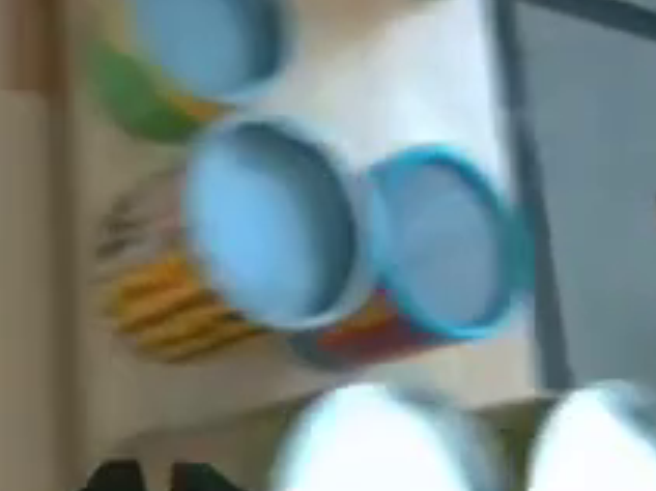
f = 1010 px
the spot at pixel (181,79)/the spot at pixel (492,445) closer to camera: the spot at pixel (492,445)
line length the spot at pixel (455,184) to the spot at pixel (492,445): 102 millimeters
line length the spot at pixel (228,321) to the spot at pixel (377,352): 72 millimeters
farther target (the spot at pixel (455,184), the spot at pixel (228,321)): the spot at pixel (455,184)
